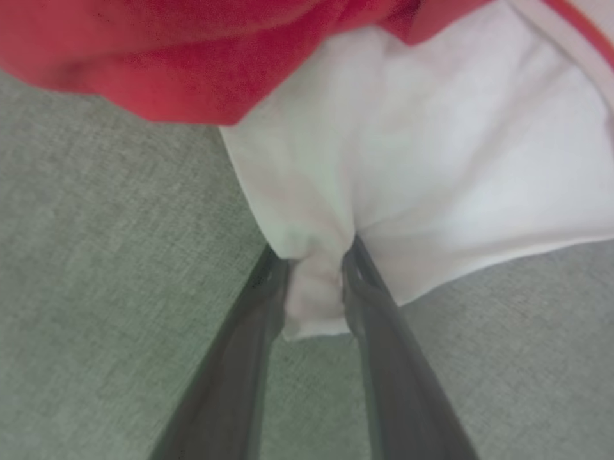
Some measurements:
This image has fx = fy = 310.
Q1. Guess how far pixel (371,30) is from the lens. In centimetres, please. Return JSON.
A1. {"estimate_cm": 7.8}

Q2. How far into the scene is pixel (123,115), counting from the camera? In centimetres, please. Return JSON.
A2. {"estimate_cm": 8.4}

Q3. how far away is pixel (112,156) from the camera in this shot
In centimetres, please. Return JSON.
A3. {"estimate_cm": 8.6}

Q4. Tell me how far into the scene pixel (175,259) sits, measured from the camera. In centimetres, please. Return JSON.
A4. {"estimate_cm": 9.2}

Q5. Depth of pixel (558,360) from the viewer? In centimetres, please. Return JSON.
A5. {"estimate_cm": 9.8}

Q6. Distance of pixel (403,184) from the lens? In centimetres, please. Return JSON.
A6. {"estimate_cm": 8.7}

